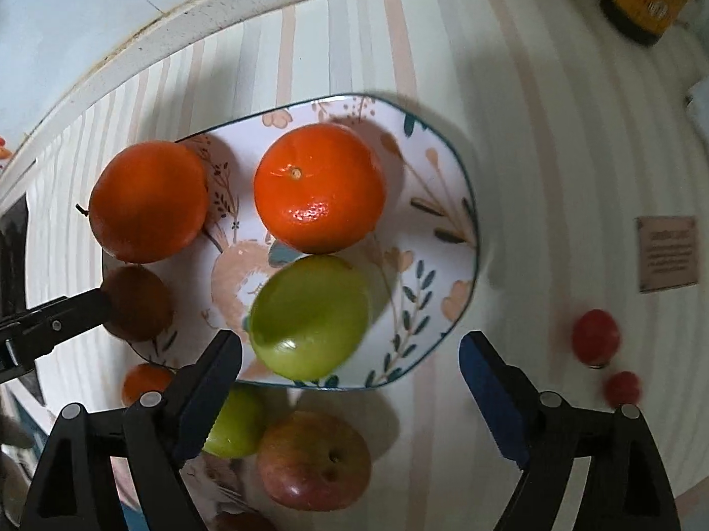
Operator: How wide must the gripper open to fit around the green apple at <310, 316>? (in centimetres) Round it.
Robot: 5 cm
Operator: For this image, determine the depth of the green apple at <310, 316>. (in centimetres) Round it.
Robot: 12 cm
Operator: Estimate how far the green apple at <310, 316> lies from the red apple at <313, 460> in the physical scene. (in centimetres) Round it.
Robot: 7 cm
Operator: what is distance between the brown kiwi at <140, 303> and the floral plate at <449, 190>
(in centimetres) Round it.
Robot: 19 cm
Operator: Is the brown kiwi farther from the camera than the red apple at <313, 460>, or is it the other way around?
Robot: The brown kiwi
